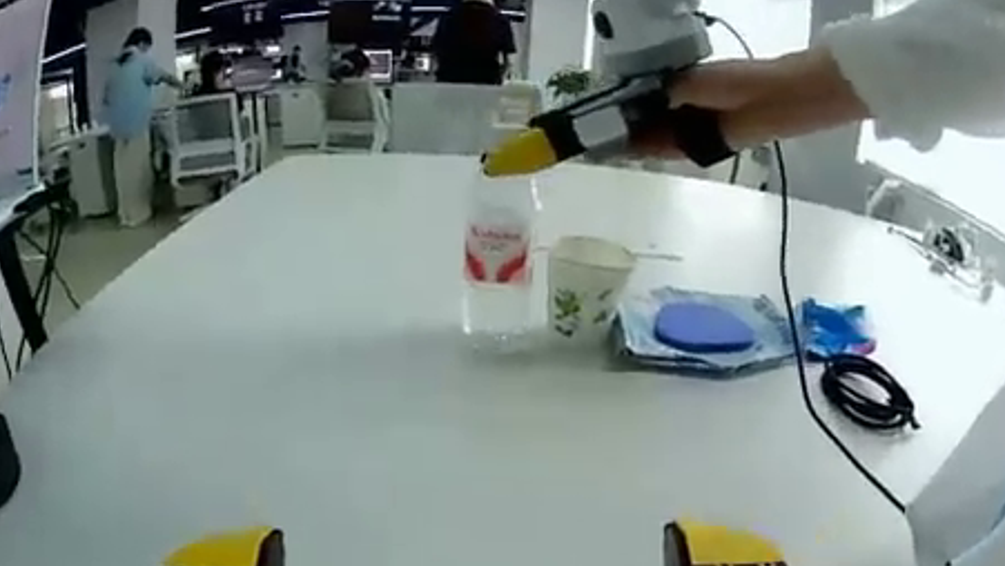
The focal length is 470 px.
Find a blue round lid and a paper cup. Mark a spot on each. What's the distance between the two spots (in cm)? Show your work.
Blue round lid: pixel (707, 326), depth ~ 40.8 cm
Paper cup: pixel (589, 286), depth ~ 35.2 cm
Difference across the image ~ 13.7 cm
Depth difference = 40.8 - 35.2 = 5.6 cm
Total distance = sqrt(difference across the image**2 + depth difference**2) = sqrt(13.7**2 + 5.6**2) = 14.8 cm
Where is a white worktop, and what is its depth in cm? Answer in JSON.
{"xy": [326, 397], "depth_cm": 32.0}
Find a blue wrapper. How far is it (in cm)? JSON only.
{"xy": [832, 328], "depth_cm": 42.3}
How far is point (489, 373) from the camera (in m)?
0.357
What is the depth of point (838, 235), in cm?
85.5
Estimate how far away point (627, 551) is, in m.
0.222
